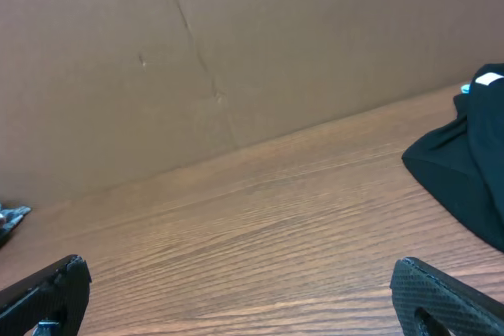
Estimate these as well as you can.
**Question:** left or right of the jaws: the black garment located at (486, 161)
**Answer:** That's right.

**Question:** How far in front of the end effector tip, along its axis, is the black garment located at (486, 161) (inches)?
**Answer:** That'd be 9.1 inches.

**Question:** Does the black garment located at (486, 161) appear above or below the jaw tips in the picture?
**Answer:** In the picture, the black garment located at (486, 161) is above the jaw tips.

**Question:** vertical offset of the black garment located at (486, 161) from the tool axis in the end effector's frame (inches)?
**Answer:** Move the gripper 2.9 inches down.

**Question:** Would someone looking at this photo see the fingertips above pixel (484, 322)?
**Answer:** Yes.

